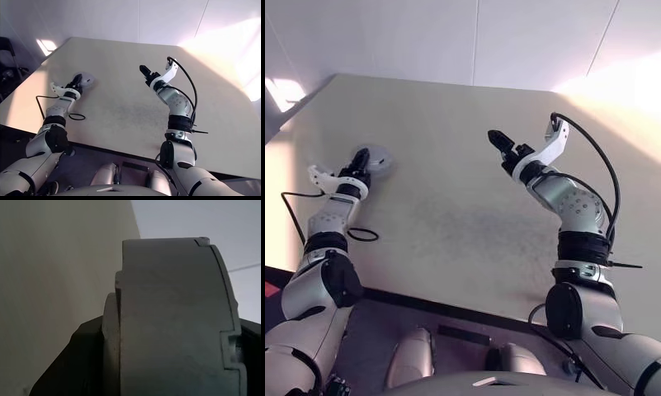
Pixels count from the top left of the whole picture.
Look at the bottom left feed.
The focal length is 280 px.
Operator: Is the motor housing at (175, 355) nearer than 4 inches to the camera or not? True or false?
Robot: true
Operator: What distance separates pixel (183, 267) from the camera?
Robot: 3.2 inches
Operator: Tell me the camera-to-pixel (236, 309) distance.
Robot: 2.9 inches
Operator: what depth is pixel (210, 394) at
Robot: 2.6 inches
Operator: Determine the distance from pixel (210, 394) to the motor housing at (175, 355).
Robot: 0.5 inches
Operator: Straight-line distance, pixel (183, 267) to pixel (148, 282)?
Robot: 0.5 inches
